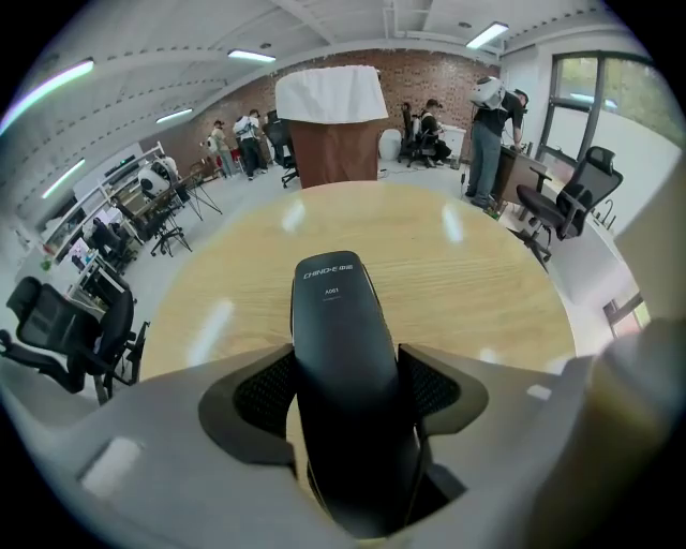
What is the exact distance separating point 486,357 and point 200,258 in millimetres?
408

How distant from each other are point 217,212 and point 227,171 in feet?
7.668

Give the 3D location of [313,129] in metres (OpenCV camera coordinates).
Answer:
(-0.132, -0.582, 0.542)

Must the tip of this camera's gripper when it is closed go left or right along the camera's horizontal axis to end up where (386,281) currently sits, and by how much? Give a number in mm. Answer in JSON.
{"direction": "right", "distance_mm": 36}

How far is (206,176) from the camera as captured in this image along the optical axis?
4.014 meters

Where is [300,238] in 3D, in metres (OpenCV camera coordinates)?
(-0.066, -0.045, 0.231)

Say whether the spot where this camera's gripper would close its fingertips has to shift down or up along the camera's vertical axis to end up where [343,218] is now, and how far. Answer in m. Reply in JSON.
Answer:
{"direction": "up", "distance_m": 0.137}

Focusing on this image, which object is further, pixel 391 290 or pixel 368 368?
pixel 391 290

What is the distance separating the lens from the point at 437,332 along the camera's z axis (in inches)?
5.02

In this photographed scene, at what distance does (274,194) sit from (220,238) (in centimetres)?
246.9

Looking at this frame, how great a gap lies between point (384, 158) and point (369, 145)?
2.832 metres

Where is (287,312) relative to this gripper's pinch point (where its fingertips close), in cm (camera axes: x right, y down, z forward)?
(-6.6, -1.0, 4.5)

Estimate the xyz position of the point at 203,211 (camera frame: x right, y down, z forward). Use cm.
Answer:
(-273.4, -110.6, 242.4)

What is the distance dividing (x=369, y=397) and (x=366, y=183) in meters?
0.374

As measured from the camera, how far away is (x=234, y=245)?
240 mm

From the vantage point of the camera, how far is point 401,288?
0.532 feet

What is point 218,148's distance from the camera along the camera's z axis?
280.2 cm

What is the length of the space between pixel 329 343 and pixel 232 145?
5.706 m

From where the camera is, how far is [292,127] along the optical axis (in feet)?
1.766

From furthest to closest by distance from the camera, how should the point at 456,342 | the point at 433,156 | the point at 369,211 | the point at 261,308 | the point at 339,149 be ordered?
the point at 433,156 → the point at 339,149 → the point at 369,211 → the point at 261,308 → the point at 456,342

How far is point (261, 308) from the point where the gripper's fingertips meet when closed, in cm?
11.1

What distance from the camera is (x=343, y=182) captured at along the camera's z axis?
35.6 centimetres

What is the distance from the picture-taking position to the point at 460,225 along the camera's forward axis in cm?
21.9

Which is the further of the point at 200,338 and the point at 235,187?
the point at 235,187

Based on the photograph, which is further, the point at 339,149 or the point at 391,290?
the point at 339,149

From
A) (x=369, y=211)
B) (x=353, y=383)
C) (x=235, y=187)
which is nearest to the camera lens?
(x=353, y=383)

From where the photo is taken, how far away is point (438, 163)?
2.533m
